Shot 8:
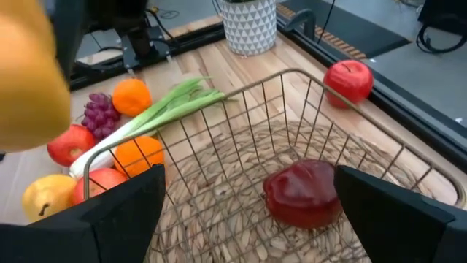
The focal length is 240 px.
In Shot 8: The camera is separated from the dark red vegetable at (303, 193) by 25.7 centimetres.
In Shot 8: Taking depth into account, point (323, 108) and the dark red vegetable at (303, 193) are 22.9 centimetres apart.
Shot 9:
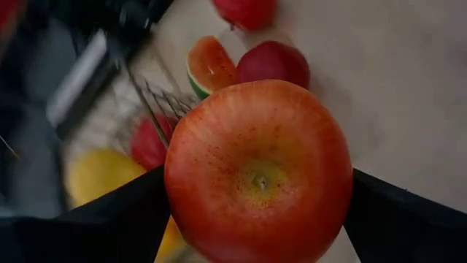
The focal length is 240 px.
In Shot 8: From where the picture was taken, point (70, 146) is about 38.7 centimetres away.
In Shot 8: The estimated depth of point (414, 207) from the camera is 6.7 centimetres.
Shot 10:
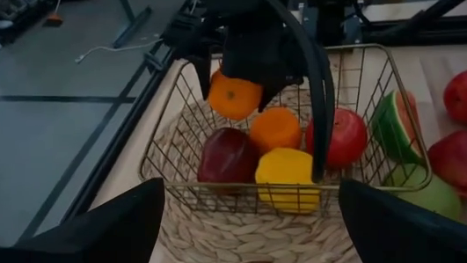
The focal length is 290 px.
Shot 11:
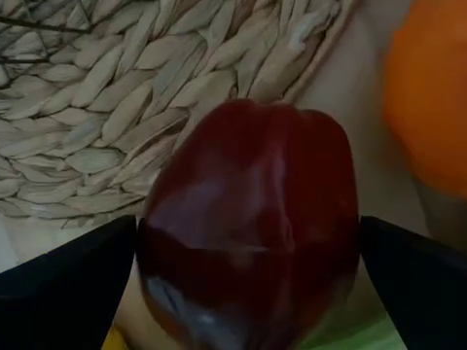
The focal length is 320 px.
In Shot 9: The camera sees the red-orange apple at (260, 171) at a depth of 8.0 centimetres.
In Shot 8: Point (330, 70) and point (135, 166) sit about 35.6 centimetres from each other.
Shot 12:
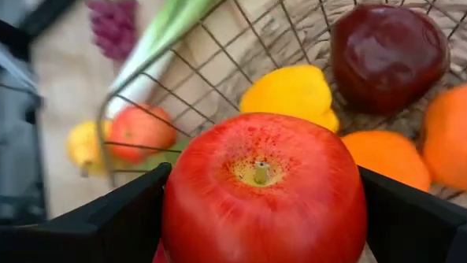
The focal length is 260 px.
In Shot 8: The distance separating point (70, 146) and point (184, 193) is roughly 21.1 centimetres.
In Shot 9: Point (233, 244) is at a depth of 7.8 centimetres.
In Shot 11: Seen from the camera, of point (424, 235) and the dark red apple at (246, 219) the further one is point (424, 235).
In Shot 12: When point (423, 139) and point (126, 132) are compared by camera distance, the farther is point (126, 132).
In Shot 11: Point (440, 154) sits 9.8 centimetres from the camera.
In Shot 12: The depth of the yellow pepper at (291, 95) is 19.5 centimetres.
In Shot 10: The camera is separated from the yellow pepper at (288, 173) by 33.5 centimetres.
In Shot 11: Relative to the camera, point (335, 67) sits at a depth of 14.0 centimetres.
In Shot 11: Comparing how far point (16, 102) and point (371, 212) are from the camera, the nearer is point (371, 212).
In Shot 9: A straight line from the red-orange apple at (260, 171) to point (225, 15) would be 27.8 centimetres long.
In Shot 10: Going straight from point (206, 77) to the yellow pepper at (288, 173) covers 15.1 centimetres.
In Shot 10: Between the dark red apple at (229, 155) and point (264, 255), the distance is 13.2 centimetres.
